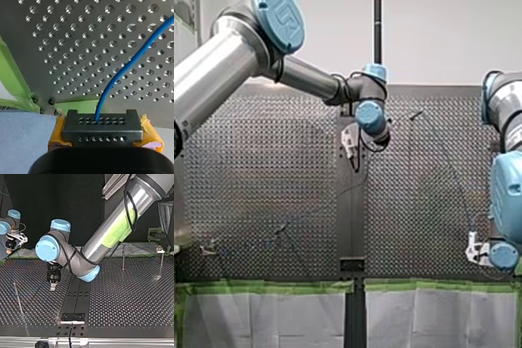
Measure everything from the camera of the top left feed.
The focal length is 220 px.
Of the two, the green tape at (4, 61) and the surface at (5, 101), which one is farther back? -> The surface at (5, 101).
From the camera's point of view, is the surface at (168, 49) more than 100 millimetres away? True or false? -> True.
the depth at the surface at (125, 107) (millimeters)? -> 326 millimetres.
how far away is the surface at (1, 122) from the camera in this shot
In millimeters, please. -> 434 millimetres.
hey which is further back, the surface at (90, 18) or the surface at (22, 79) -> The surface at (22, 79).
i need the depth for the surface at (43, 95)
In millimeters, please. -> 355 millimetres.
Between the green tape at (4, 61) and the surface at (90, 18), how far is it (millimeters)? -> 153 millimetres.
